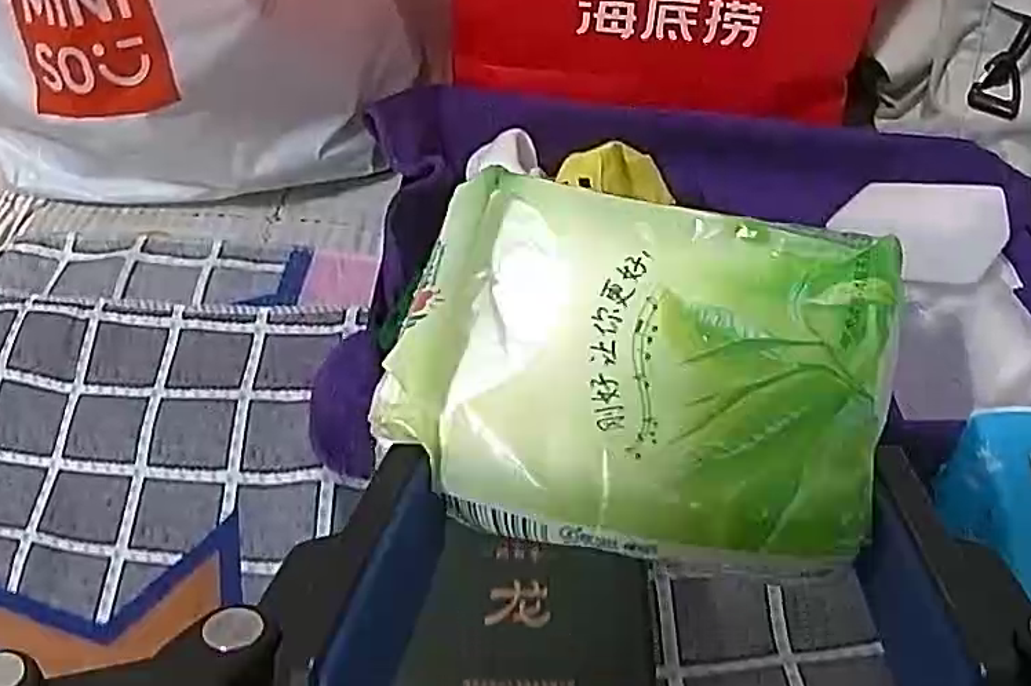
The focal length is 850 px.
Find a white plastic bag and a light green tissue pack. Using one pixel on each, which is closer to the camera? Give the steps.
White plastic bag: pixel (171, 8), depth ≈ 30.4 cm
Light green tissue pack: pixel (654, 382), depth ≈ 11.4 cm
Comparison: 11.4 < 30.4
Closer to the camera: light green tissue pack
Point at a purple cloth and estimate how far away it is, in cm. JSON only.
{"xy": [768, 170], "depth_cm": 47.7}
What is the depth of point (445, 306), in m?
0.124
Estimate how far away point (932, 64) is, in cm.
48.6
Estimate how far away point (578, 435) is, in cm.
11.2
